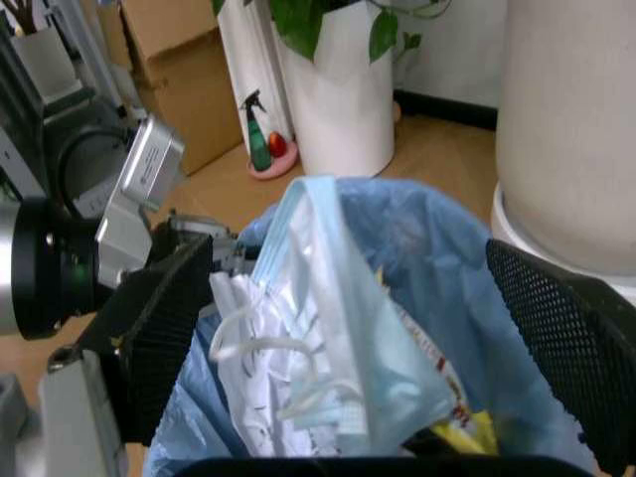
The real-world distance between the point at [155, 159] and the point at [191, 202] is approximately 110cm.
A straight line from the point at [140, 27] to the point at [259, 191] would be 61cm long.
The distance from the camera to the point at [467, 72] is 112cm.
